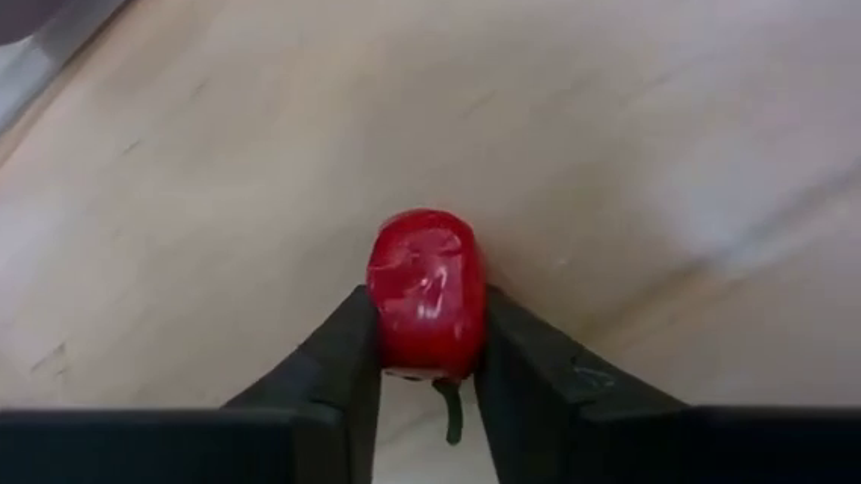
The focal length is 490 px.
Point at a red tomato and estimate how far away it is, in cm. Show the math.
Pixel: (425, 268)
Opposite edges: (423, 375), (427, 208)
Span in pixels = sqrt((427 - 423)^2 + (375 - 208)^2) = 167 px
Actual span: about 3.2 cm
Depth = focal length * actual span / span in pixels = 490 * 3.2 / 167 = 9.4 cm
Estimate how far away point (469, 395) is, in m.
0.113
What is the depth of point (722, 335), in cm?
9.5
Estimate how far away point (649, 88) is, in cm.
9.8
